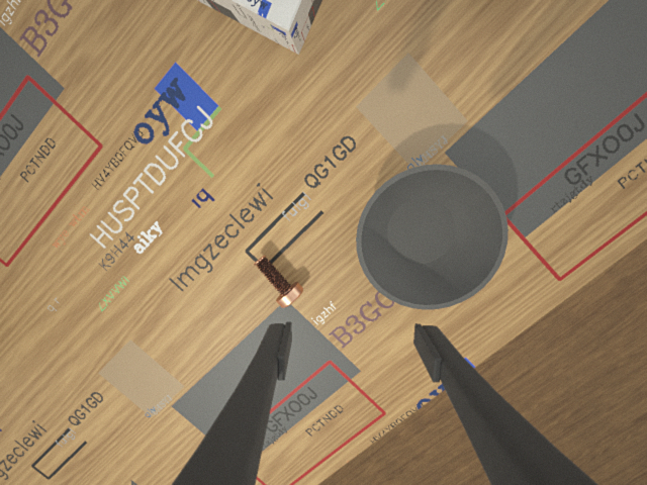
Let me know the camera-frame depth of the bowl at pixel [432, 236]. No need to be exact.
0.22 meters

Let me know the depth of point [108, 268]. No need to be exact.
0.24 meters

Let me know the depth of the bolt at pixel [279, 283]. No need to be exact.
0.22 meters

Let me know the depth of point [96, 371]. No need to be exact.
0.26 meters

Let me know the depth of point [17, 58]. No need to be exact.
0.21 meters

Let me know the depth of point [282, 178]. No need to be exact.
0.22 meters

